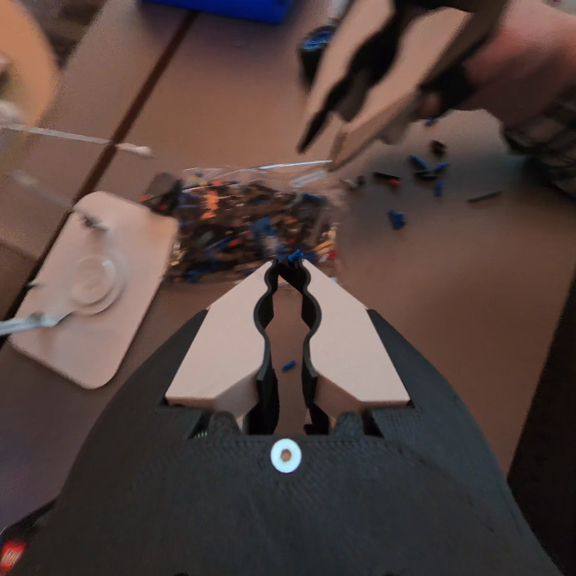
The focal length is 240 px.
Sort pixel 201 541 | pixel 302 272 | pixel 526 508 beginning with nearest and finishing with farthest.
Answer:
pixel 201 541
pixel 302 272
pixel 526 508

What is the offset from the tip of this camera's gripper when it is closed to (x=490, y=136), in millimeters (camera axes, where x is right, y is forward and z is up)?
(238, 133, 163)

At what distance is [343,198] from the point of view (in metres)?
0.295

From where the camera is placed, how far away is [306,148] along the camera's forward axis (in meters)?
0.180

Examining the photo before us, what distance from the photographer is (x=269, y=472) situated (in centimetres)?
4.7

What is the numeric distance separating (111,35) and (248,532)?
2.091ft

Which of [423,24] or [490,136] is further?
[490,136]

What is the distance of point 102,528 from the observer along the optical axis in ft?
0.132

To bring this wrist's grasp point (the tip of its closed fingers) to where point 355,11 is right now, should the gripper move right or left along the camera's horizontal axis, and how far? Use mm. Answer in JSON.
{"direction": "right", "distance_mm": 43}

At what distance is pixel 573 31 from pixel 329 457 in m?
0.309

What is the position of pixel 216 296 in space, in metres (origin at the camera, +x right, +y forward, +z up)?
(-0.087, 0.293, -0.010)

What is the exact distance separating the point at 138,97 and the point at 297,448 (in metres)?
0.503

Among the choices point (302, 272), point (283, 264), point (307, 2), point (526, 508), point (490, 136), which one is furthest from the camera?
point (307, 2)

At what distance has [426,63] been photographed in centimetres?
13.9

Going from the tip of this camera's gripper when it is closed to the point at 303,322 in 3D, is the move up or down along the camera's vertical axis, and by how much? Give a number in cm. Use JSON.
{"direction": "down", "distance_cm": 5.4}

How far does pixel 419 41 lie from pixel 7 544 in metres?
0.477

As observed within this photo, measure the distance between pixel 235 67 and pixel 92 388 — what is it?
0.472 m

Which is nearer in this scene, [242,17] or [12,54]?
[12,54]

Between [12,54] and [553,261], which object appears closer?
[12,54]

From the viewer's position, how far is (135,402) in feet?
0.207

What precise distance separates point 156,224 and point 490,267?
399 mm

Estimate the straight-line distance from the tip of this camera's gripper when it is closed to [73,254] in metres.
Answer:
0.336

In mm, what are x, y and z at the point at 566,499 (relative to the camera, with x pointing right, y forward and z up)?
(259, 224, -196)

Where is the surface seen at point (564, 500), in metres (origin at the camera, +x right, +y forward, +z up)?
(0.257, 0.224, -0.198)

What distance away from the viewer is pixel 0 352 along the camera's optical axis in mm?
316

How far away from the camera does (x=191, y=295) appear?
297 millimetres

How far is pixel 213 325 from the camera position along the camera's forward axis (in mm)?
87
